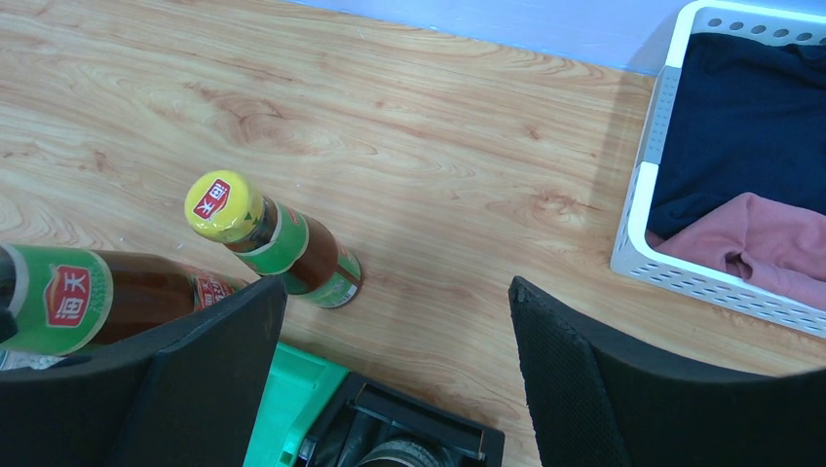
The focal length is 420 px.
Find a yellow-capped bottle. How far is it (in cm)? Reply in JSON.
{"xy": [280, 240], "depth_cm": 21.8}
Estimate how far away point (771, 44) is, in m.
0.31
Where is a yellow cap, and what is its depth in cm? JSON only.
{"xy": [225, 203], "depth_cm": 18.5}
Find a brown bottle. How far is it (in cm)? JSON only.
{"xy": [81, 296], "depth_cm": 14.9}
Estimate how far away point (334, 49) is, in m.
0.44
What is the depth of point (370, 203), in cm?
38.3
